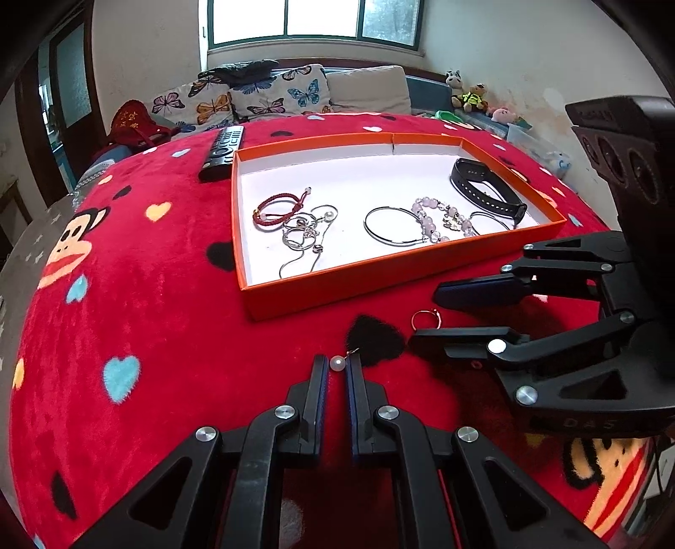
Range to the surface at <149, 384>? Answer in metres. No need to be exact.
Close to 0.11 metres.
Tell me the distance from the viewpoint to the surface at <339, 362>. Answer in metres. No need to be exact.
Depth: 0.13 metres.
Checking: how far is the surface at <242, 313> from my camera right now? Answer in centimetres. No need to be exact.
The depth is 14 centimetres.
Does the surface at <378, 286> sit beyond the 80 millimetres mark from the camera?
yes
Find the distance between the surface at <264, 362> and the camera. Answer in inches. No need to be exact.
The depth is 5 inches.
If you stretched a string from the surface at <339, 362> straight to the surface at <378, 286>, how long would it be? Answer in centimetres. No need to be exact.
About 5 centimetres, straight-line.
